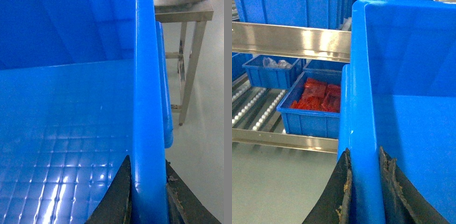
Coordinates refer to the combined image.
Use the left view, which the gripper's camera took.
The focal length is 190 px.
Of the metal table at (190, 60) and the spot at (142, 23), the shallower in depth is the spot at (142, 23).
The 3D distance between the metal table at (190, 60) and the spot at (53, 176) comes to eighty-four centimetres.
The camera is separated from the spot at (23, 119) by thirty-two centimetres.
